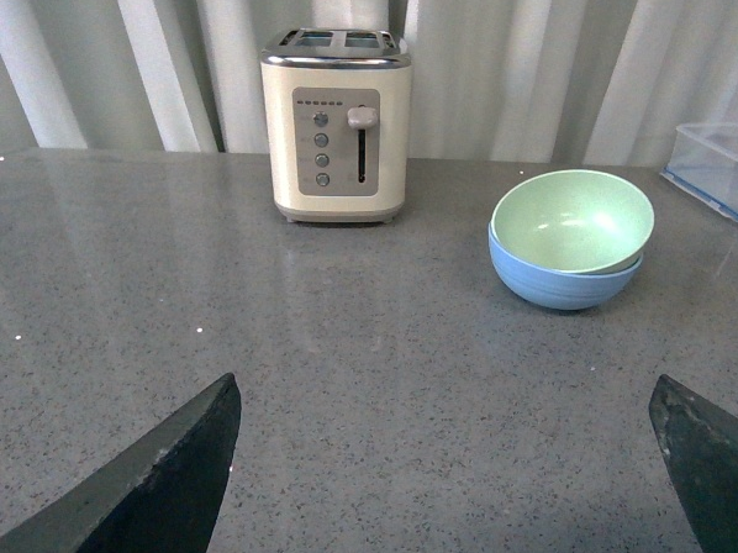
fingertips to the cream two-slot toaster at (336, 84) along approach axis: 16.6 inches
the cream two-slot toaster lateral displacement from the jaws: 2.5 inches to the left
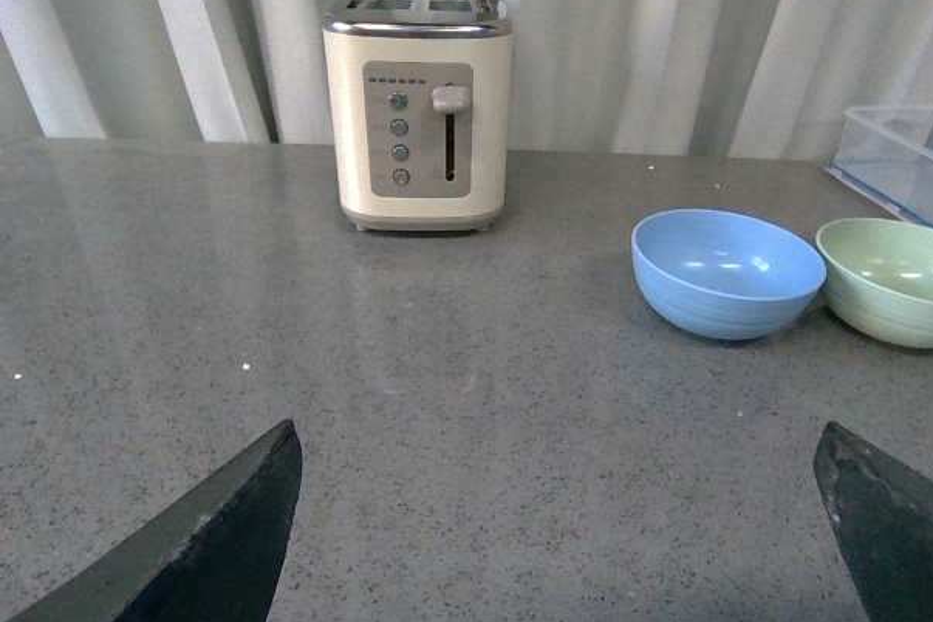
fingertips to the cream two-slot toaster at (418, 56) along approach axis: 16.5 inches
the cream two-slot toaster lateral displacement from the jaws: 2.6 inches to the left
